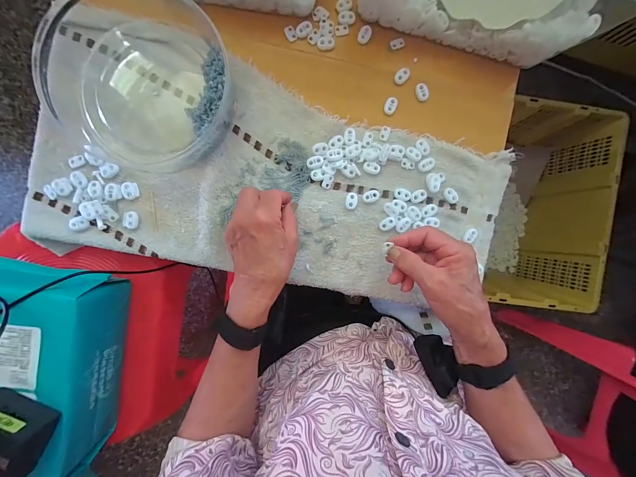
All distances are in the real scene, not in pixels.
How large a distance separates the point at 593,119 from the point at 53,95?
108.1 cm

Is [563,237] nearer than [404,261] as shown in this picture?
No

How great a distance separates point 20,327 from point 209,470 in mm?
256

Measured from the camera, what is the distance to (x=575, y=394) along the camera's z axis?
91.2 centimetres

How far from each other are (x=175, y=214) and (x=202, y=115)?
0.128 metres

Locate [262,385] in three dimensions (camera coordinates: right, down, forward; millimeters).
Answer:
(-83, 219, 414)

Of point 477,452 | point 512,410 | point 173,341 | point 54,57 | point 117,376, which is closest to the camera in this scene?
point 477,452

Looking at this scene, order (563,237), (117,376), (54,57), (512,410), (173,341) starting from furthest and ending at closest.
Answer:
(563,237) → (173,341) → (117,376) → (54,57) → (512,410)

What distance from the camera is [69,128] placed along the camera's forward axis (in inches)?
13.53

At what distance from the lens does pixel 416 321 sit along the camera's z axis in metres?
0.422

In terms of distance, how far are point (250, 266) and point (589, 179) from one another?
2.921 ft

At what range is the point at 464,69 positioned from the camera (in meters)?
0.383

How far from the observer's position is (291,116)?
1.190ft

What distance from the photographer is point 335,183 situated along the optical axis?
37.3 cm

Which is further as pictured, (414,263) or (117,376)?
(117,376)

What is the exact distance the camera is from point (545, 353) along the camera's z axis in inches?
35.57

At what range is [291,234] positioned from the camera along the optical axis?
31.0 cm

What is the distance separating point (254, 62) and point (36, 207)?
0.329m

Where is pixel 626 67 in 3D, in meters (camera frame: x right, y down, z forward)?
(0.943, -0.523, 0.850)

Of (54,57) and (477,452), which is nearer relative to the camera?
(477,452)

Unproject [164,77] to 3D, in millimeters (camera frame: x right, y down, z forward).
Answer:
(-195, -205, 355)

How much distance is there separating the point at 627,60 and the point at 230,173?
4.015ft

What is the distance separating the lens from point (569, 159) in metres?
0.768
